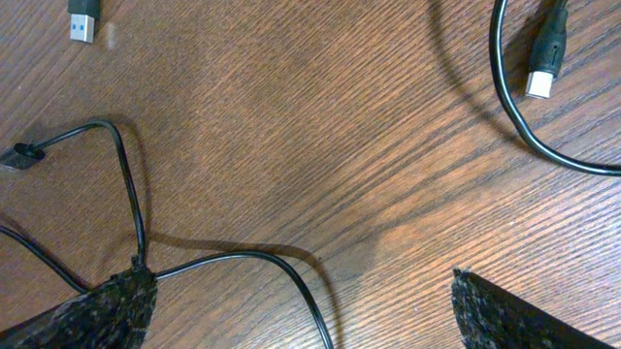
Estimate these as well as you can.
Would it be incorrect to say the USB plug near (83, 20) sits farther from the lens than the white-tipped plug near (543, 77)?
no
If a pointer moved straight across the picture from right to left, would it pass the white-tipped plug near (543, 77) before the USB plug near (83, 20)?
yes
Would it be accurate to say the USB plug near (83, 20) is farther from the camera than the white-tipped plug near (543, 77)?
yes
If the photo were read like a map with north at the top, which of the white-tipped plug near (543, 77) or the USB plug near (83, 20) would be further south?
the white-tipped plug
If the image is read out row by row starting from the top, is the USB plug near (83, 20) reached before the white-tipped plug near (543, 77)?
yes
If this image were projected onto a see-through screen, is the USB plug near (83, 20) on the right or left for viewers on the projector's side?
left
